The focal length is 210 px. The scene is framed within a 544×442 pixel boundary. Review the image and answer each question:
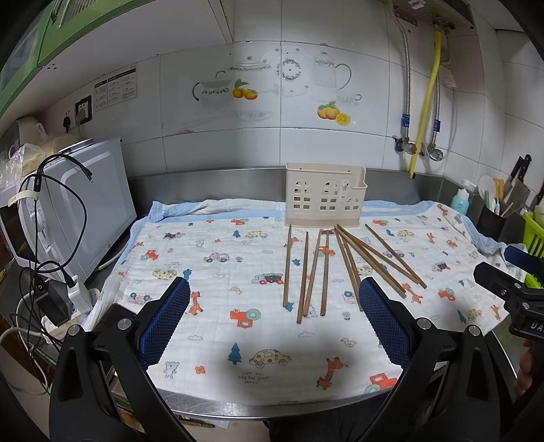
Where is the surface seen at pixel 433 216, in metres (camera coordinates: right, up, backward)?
(0.530, 0.013, -0.550)

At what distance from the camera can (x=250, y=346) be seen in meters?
0.24

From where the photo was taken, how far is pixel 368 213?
569 mm

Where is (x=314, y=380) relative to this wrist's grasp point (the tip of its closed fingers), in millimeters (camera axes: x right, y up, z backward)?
(49, -158, -63)

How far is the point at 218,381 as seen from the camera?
19.0 cm

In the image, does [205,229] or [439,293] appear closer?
[439,293]

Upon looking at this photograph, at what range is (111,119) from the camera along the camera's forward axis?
43.7 cm

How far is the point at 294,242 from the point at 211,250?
0.18 metres

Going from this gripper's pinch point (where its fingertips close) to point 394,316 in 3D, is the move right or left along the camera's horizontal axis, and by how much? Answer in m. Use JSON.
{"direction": "right", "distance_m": 0.050}

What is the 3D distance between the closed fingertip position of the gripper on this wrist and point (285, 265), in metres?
0.26

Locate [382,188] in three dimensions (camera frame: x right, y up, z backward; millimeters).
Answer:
(347, 101, -604)

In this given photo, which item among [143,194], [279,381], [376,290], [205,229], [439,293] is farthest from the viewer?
[143,194]

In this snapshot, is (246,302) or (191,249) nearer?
(246,302)

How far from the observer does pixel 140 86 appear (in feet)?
1.34

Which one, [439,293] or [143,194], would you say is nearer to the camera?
[439,293]

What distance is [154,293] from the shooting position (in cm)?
30.4

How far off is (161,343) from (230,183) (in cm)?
51.5

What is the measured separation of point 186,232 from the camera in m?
0.48

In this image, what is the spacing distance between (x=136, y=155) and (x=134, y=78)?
23.9cm

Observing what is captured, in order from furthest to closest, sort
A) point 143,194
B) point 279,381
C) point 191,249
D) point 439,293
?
1. point 143,194
2. point 191,249
3. point 439,293
4. point 279,381

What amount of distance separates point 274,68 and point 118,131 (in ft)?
1.60

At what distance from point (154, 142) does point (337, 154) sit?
1.746ft

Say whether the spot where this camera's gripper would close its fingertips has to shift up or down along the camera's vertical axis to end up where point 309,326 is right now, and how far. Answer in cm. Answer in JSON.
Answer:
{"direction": "down", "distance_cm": 11.7}

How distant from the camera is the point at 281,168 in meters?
0.55

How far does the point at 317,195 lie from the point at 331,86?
31.3 cm

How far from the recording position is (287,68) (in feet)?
1.45

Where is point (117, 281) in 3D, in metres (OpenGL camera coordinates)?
(-0.290, -0.115, -0.297)
